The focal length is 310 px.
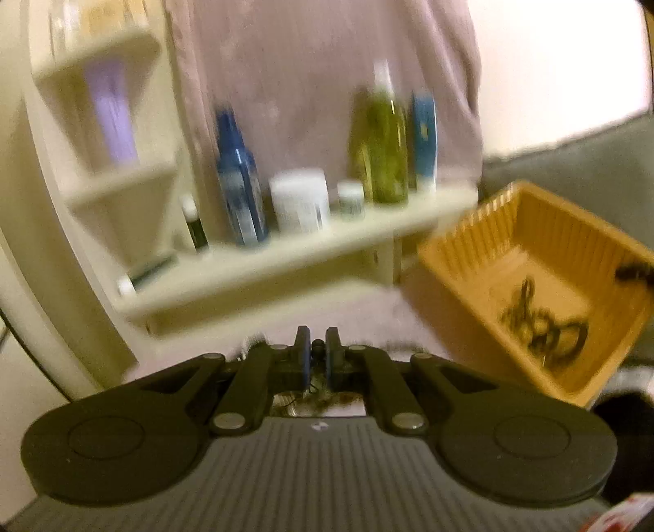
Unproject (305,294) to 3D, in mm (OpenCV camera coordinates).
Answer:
(-20, 44, 412)

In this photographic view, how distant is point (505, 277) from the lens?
35.7 cm

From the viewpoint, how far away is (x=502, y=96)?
1.482 ft

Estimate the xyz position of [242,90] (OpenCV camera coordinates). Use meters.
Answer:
(-0.085, -0.184, 0.285)

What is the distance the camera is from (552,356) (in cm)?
24.1

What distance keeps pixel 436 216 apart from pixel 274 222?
7.70 inches

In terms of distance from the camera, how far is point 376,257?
41.8 cm

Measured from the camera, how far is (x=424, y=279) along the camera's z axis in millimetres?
396

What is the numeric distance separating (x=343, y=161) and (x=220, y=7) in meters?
0.242

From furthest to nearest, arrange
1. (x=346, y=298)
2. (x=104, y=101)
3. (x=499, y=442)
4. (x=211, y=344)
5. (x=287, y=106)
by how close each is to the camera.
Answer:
(x=346, y=298) → (x=211, y=344) → (x=287, y=106) → (x=104, y=101) → (x=499, y=442)

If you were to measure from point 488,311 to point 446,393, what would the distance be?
11.97 inches

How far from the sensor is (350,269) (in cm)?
44.7

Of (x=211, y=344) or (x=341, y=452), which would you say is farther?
(x=211, y=344)

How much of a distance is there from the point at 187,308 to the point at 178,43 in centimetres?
33.8

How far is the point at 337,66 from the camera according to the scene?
30.3cm

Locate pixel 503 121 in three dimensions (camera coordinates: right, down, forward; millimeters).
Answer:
(361, -278, 480)

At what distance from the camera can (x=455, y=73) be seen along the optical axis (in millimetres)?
352

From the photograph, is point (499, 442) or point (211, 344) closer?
point (499, 442)

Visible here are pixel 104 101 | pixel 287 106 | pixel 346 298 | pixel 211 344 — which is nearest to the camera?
pixel 104 101

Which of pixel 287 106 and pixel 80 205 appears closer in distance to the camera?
pixel 80 205

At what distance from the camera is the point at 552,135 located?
53.3 cm

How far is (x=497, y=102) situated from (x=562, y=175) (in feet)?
0.743

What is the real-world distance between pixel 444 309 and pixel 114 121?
40.6cm
